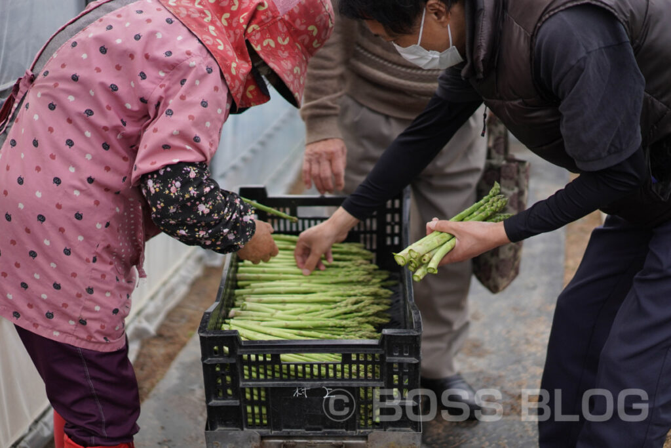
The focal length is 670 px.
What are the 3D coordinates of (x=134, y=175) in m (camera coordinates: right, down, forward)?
(-0.63, -0.15, 2.11)

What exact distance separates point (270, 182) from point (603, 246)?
477 cm

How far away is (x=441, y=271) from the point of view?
12.3 feet

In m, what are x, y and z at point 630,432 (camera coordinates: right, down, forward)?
(1.06, 0.75, 2.42)

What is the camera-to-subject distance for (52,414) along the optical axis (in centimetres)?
342

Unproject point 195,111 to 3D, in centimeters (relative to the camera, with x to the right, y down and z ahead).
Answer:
(-43, -35, 206)

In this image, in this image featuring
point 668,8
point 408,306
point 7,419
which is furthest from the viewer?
point 7,419

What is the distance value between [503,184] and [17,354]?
263cm

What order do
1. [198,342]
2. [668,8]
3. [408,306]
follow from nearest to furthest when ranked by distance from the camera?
[668,8] → [408,306] → [198,342]

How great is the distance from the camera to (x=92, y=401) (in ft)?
8.00

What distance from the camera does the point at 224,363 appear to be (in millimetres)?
2309

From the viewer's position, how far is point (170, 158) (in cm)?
206

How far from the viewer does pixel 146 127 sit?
7.08ft

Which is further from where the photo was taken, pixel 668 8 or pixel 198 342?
pixel 198 342

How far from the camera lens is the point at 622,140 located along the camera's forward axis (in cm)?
204

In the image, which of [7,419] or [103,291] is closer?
[103,291]

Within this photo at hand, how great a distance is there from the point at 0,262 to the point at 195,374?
6.91 ft

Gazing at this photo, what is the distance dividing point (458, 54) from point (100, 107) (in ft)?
4.09

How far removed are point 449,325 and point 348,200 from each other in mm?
1186

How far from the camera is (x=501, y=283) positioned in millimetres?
3797

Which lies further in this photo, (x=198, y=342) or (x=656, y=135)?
(x=198, y=342)

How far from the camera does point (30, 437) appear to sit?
3.24 metres

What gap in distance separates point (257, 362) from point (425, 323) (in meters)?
1.75
